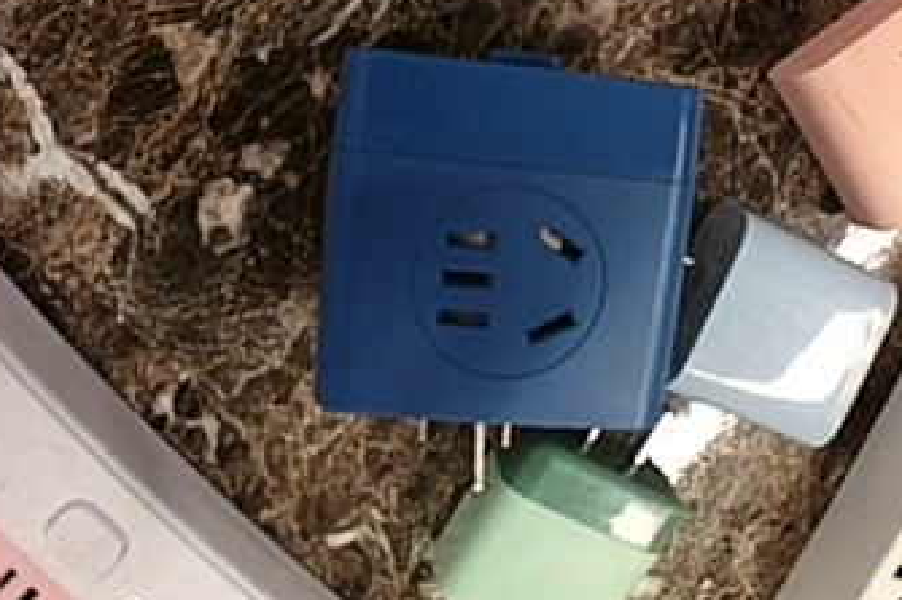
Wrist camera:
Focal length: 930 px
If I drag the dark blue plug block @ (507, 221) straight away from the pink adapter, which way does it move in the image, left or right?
left
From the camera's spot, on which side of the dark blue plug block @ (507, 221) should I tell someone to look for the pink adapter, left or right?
right
